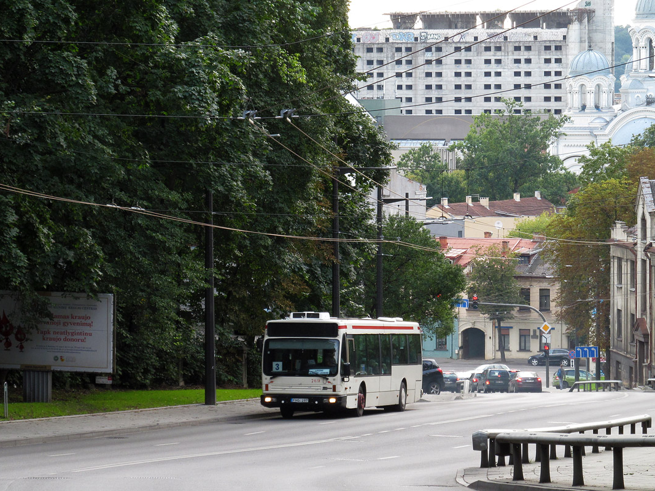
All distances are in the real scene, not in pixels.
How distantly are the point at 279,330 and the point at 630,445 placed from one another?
15.0 meters

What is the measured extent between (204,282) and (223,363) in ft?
36.4

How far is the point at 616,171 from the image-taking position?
7631cm

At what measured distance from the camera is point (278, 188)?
102ft

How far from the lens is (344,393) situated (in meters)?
24.7

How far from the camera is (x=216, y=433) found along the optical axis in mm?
20802

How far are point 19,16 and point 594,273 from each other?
5457 cm

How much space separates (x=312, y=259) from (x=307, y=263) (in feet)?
0.86

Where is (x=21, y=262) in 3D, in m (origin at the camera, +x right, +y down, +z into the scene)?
(-6.51, 0.37, 21.04)

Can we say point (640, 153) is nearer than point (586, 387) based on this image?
No

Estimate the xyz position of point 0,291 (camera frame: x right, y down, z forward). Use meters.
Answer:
(-8.21, 1.17, 24.84)

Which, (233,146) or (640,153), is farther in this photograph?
(640,153)

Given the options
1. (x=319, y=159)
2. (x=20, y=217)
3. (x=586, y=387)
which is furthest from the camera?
(x=586, y=387)

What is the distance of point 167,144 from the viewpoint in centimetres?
2665

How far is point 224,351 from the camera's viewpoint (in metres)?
37.5

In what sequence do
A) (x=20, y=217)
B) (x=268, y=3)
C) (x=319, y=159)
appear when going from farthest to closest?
(x=319, y=159) → (x=268, y=3) → (x=20, y=217)

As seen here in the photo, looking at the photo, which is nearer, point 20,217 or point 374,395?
point 20,217

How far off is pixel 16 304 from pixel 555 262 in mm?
50279

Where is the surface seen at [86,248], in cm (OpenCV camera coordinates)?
(-553, 6, 2270)

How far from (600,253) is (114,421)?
51.4 m

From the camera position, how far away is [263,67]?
26985 millimetres

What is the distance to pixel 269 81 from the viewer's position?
29172 millimetres

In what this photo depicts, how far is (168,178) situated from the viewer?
27.5 metres
